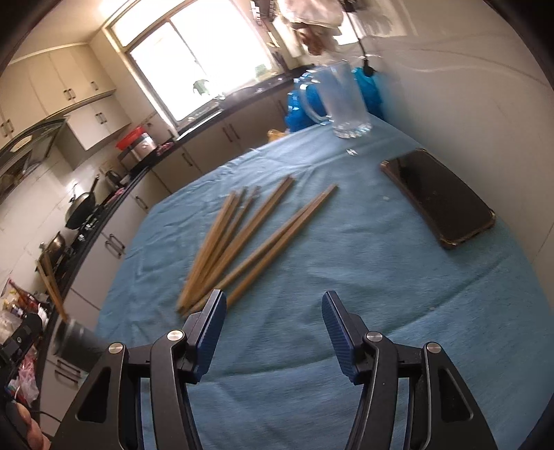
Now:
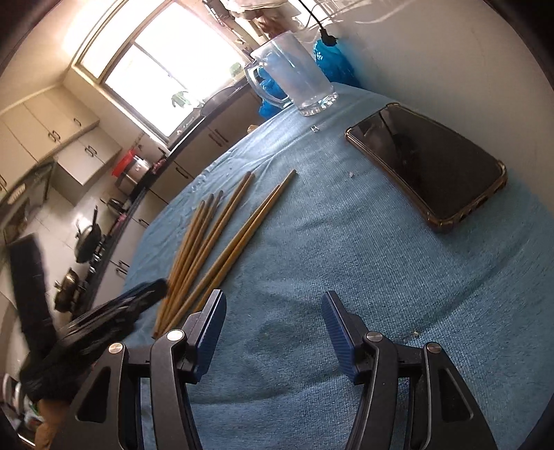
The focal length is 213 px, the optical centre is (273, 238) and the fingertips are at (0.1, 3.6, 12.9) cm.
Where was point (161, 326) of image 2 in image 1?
[191, 300]
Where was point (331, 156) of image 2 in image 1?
[368, 179]
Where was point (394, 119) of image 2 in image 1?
[422, 162]
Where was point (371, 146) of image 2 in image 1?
[402, 180]
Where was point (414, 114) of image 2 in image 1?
[437, 163]
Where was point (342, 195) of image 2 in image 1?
[379, 212]
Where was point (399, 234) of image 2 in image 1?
[420, 246]
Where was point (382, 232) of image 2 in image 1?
[409, 242]
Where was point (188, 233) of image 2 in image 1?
[221, 218]
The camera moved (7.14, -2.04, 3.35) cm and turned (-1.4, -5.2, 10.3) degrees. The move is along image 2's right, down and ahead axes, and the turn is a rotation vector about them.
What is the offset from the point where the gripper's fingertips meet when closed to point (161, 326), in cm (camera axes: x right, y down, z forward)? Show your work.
In image 1: (191, 300)
Lens distortion: too large to triangulate
Depth ≈ 22.4 cm
Right of the camera ≈ -13.9 cm
Down from the camera ≈ 11.0 cm
From the fingertips = (right, down, depth) − fingertips = (-13.9, 11.0, 22.4) − (0.1, 3.6, 12.9) = (-14.0, 7.4, 9.5) cm
Between the fingers? no
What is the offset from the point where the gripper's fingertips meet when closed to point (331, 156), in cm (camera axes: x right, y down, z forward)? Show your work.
In image 1: (368, 179)
Lens distortion: too large to triangulate
Depth ≈ 20.9 cm
Right of the camera ≈ 6.2 cm
Down from the camera ≈ -8.8 cm
From the fingertips = (right, down, depth) − fingertips = (6.2, -8.8, 20.9) − (0.1, 3.6, 12.9) = (6.1, -12.4, 8.0) cm
Between the fingers? no
